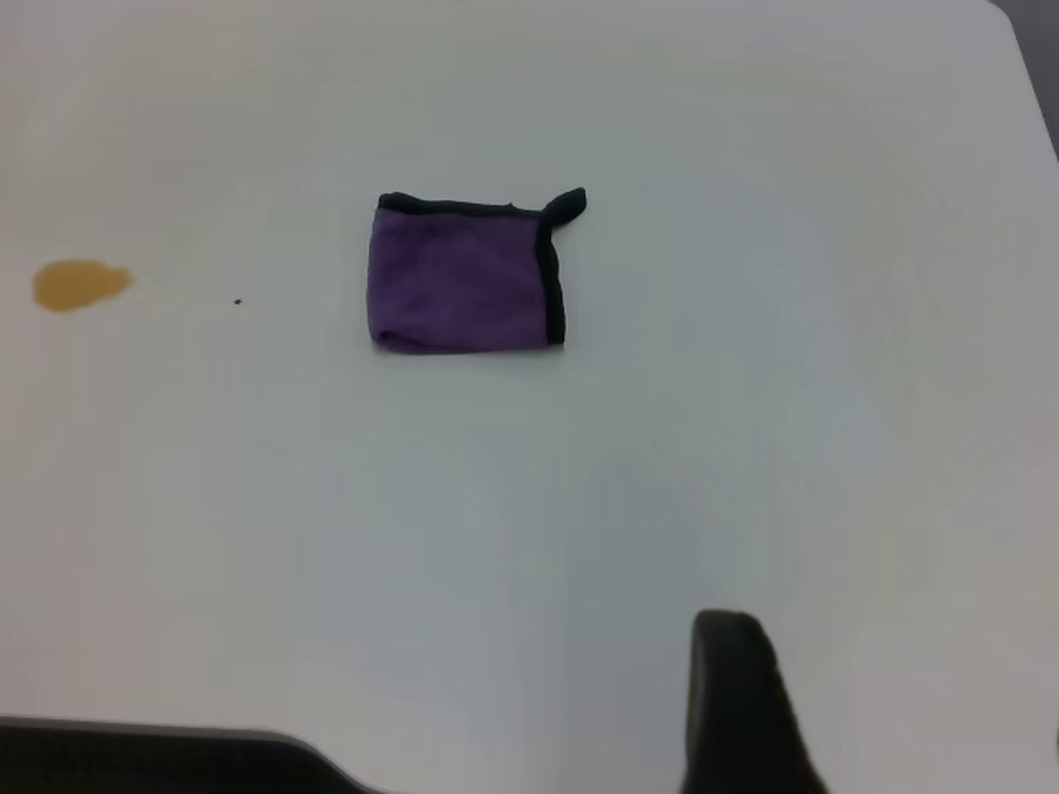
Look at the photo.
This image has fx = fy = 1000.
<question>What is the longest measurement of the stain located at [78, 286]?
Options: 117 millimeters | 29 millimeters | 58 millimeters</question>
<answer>58 millimeters</answer>
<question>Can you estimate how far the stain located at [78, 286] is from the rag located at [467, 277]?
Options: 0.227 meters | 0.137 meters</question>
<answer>0.227 meters</answer>
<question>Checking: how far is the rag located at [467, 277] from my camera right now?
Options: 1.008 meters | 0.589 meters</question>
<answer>0.589 meters</answer>
